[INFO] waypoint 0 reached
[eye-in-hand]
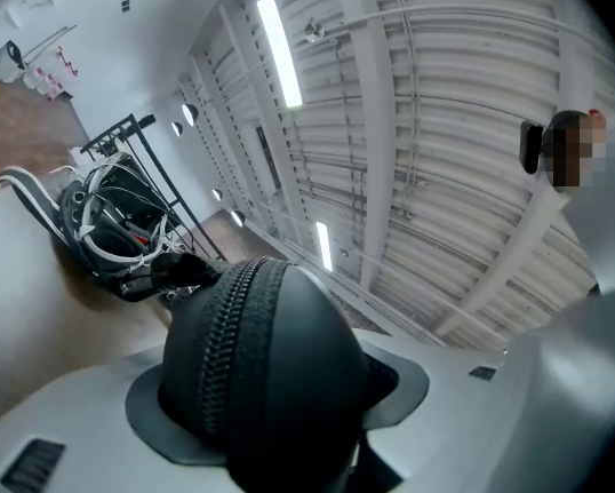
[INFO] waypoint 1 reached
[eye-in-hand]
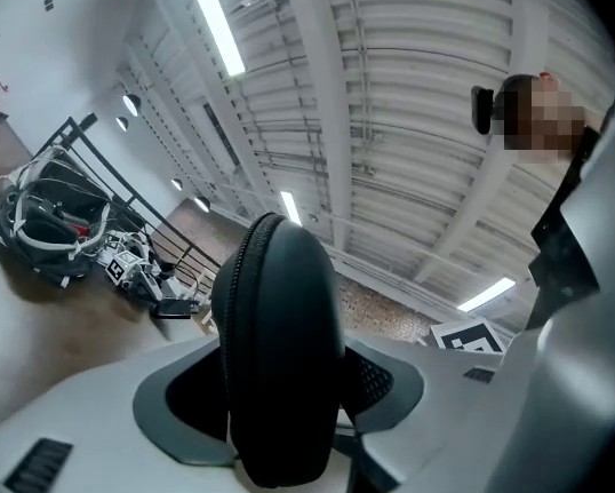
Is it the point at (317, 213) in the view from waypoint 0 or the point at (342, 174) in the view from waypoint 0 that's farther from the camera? The point at (317, 213) in the view from waypoint 0.
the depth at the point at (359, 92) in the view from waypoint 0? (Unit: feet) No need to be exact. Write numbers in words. Five feet.
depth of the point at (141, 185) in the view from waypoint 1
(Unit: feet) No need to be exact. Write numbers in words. Twelve feet.
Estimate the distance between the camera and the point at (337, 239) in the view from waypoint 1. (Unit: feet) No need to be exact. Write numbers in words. Eleven feet.
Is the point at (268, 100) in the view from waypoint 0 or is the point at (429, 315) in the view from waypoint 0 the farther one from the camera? The point at (429, 315) in the view from waypoint 0.
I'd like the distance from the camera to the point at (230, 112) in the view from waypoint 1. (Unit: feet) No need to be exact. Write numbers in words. Seven feet.
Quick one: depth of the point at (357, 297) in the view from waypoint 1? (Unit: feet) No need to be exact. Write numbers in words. Eleven feet.
